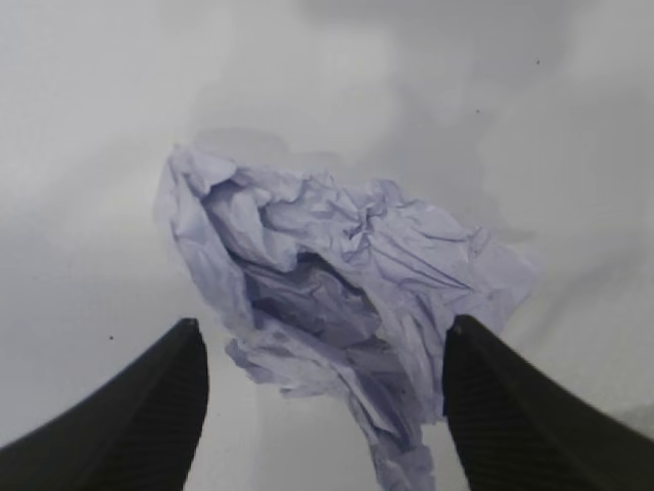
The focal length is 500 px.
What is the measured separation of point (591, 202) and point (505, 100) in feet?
0.174

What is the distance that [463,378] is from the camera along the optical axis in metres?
0.105

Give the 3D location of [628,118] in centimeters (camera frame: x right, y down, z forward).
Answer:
(11.0, -4.0, 18.5)

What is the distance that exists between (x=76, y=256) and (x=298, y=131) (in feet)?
0.254

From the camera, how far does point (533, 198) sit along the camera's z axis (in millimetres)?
183

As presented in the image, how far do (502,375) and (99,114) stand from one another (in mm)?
126

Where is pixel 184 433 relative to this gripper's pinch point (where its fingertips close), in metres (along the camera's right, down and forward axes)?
(-0.027, 0.015, -0.022)

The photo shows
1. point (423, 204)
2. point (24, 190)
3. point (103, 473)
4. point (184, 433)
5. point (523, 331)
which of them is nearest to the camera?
point (103, 473)

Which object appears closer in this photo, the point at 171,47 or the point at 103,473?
the point at 103,473

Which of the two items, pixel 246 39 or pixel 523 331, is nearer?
pixel 246 39

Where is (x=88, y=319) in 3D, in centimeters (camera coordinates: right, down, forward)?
(-7.5, 2.9, 15.6)

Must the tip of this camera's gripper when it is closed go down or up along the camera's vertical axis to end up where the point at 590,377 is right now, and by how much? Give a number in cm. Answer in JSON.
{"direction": "down", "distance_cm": 3.6}

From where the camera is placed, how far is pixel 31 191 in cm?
14.6

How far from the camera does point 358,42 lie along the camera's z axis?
0.518 feet

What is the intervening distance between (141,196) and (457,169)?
4.09 inches

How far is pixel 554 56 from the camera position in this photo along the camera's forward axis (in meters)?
0.174

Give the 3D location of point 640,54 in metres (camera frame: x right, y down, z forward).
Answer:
(0.111, -0.061, 0.181)

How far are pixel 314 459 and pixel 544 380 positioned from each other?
121mm

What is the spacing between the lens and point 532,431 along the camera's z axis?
73mm

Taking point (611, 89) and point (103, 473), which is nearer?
point (103, 473)

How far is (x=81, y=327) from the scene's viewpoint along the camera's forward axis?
0.156 metres

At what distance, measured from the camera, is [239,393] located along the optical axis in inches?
6.79

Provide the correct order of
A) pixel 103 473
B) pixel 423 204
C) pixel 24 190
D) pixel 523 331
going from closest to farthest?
pixel 103 473 < pixel 24 190 < pixel 423 204 < pixel 523 331

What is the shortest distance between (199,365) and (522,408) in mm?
65

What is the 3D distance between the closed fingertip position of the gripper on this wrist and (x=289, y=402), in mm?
69

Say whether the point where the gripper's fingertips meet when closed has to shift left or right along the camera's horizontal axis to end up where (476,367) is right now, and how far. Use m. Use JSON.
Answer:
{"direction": "right", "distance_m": 0.030}

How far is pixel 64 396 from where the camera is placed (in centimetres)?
15.9
